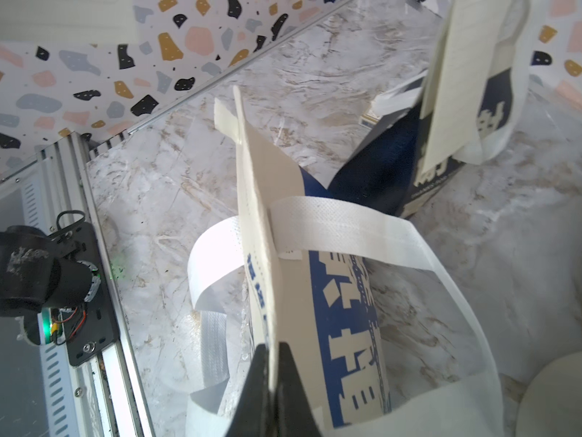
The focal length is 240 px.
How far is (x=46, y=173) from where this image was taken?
441 mm

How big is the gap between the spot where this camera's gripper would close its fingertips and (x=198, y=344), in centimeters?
27.5

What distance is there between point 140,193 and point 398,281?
0.427 meters

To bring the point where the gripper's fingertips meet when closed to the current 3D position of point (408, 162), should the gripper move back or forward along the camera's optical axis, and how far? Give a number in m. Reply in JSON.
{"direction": "forward", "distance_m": 0.118}

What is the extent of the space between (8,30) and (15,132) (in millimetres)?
175

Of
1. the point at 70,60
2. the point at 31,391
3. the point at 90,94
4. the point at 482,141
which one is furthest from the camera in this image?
the point at 90,94

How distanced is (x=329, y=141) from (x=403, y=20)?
30.3 cm

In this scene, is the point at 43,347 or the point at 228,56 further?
the point at 228,56

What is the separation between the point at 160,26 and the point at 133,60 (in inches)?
3.08

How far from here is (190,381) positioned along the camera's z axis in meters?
0.305

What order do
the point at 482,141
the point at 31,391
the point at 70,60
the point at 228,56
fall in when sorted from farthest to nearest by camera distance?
the point at 228,56, the point at 70,60, the point at 31,391, the point at 482,141

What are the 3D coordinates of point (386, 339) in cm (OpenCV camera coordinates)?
(11.4, 13.7, 30.7)

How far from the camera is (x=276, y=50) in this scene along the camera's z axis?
0.500 meters

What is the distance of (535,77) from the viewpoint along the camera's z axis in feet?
1.421

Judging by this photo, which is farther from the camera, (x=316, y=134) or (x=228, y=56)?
(x=228, y=56)

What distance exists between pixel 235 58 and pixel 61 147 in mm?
409

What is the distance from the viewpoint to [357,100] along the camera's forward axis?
437mm

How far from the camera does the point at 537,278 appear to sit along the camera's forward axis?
31.9 cm

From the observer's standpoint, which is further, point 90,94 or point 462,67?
point 90,94

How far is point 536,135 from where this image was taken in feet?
1.265

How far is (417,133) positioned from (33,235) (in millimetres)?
399

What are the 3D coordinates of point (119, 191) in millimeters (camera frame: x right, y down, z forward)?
(-310, -46, 415)

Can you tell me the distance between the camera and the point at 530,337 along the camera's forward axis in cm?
29.8

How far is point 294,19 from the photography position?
1.861ft

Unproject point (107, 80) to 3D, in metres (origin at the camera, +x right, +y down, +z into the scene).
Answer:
(-0.356, -0.249, 0.444)

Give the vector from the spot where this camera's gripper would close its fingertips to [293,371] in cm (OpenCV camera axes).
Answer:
(0.7, -0.5, -1.8)

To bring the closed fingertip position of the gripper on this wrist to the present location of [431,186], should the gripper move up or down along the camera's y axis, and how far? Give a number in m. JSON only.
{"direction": "up", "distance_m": 0.080}
